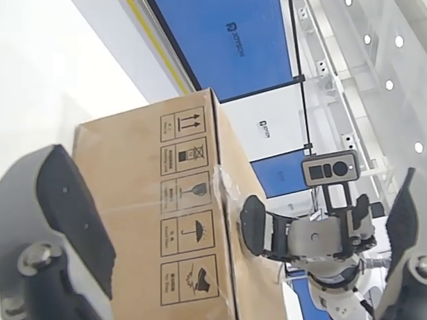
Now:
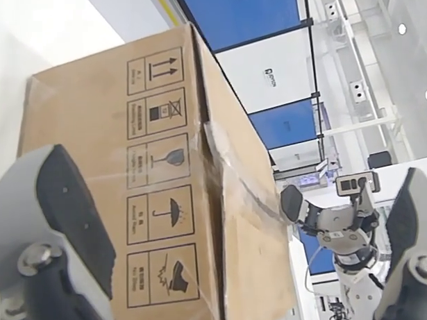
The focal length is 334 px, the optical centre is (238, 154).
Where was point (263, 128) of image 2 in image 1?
[261, 176]
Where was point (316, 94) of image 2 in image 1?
[308, 145]
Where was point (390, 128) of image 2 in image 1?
[382, 179]
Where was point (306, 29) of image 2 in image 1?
[298, 84]
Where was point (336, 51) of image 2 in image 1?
[327, 104]
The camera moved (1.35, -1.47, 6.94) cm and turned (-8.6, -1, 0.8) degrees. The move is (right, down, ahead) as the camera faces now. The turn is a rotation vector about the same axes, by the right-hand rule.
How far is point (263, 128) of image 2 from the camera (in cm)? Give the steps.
In image 1: (261, 176)
Lens distortion: small
Without the rotation = (261, 176) rotated by (8.6, 1, -0.8) degrees = (267, 125)
Disparity in x = 267 − 263 = 4 px, too small to triangulate
Estimated depth ≈ 480.8 cm
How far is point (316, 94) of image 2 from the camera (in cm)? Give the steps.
In image 1: (308, 145)
Lens distortion: small
Without the rotation = (308, 145) rotated by (8.6, 1, -0.8) degrees = (315, 93)
Disparity in x = 315 − 316 = -1 px, too small to triangulate
Estimated depth ≈ 432.2 cm
